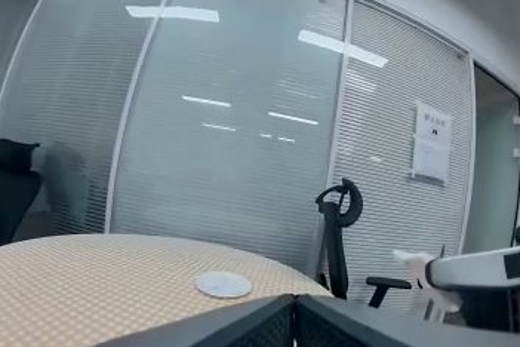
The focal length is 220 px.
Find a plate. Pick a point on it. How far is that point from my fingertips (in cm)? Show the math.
Where the fingertips would meet: at (300, 289), depth ≈ 11.0 cm
Plate: at (224, 286), depth ≈ 55.3 cm
Forward = object depth - fingertip depth = 55.3 - 11.0 = 44.3 cm
Right of the fingertips ≈ -17.0 cm
Down from the fingertips ≈ 21.2 cm
Total distance = √(forward² + right² + down²) = √(44.3² + (-17.0)² + 21.2²) = 52.0 cm
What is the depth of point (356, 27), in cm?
118.8
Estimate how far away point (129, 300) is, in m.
0.39
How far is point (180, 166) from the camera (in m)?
1.03
